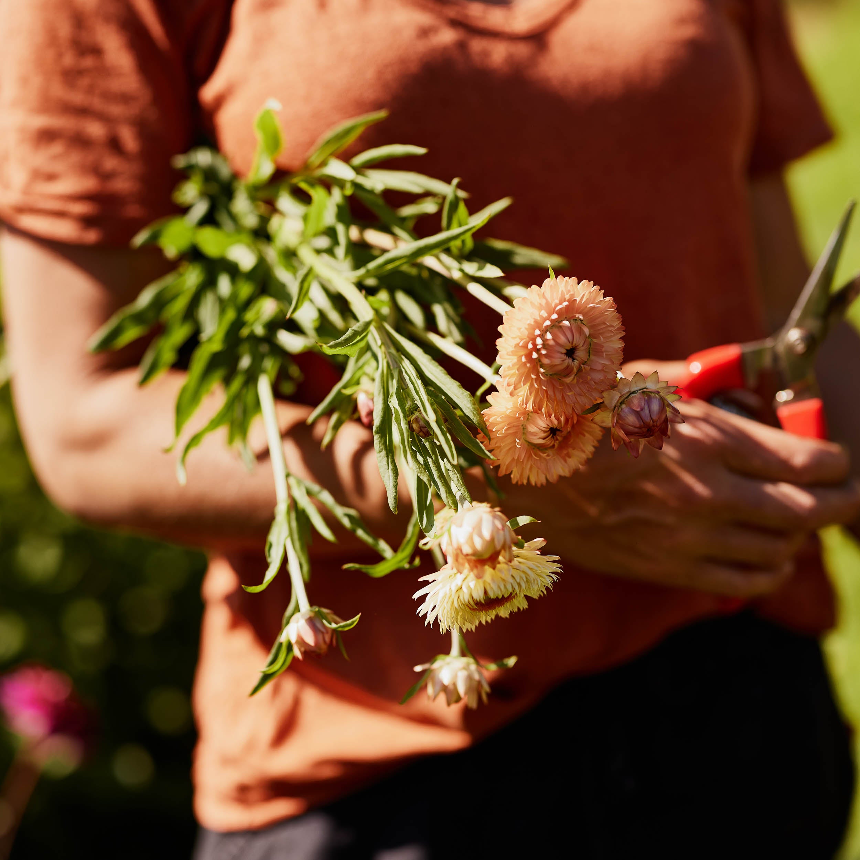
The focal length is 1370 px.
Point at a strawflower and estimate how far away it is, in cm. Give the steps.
Pixel: (561, 347)
Endpoints: (538, 411), (585, 280)
Size in pixels = √((585 − 538)² + (411 − 280)²) = 139 px
Physical size ≈ 5.1 cm
Depth = focal length × physical size / size in pixels = 1370 × 5.1 / 139 = 50.3 cm
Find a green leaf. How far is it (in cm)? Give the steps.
Pixel: (385, 432)
Endpoints: (380, 357), (394, 512)
Size in pixels = √((394 − 380)² + (512 − 357)²) = 156 px
Physical size ≈ 6.2 cm
Depth = focal length × physical size / size in pixels = 1370 × 6.2 / 156 = 54.4 cm
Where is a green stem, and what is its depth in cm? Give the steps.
Pixel: (279, 482)
Endpoints: (262, 373), (302, 611)
Size in pixels = √((302 − 262)² + (611 − 373)²) = 241 px
Physical size ≈ 11.4 cm
Depth = focal length × physical size / size in pixels = 1370 × 11.4 / 241 = 64.8 cm
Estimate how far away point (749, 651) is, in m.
0.892
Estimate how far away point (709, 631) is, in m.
0.885
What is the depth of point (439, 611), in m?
0.514
